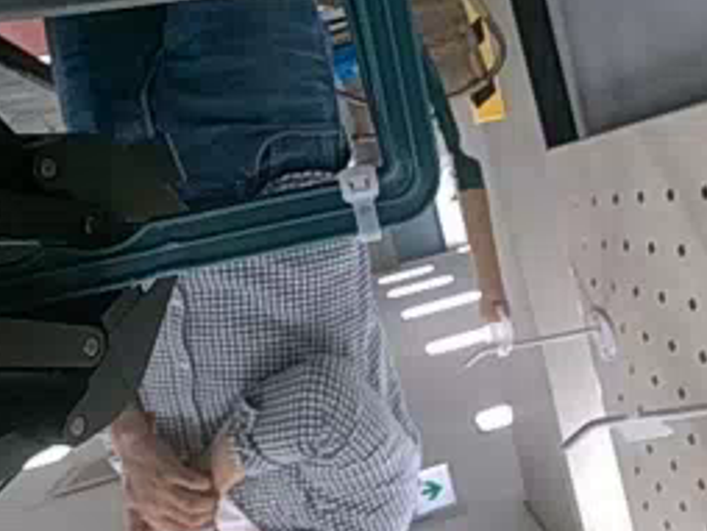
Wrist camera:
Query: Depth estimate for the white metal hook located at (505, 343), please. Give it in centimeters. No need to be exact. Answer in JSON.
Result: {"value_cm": 41}
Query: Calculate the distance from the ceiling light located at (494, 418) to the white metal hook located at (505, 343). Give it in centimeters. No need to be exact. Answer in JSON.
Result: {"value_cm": 326}
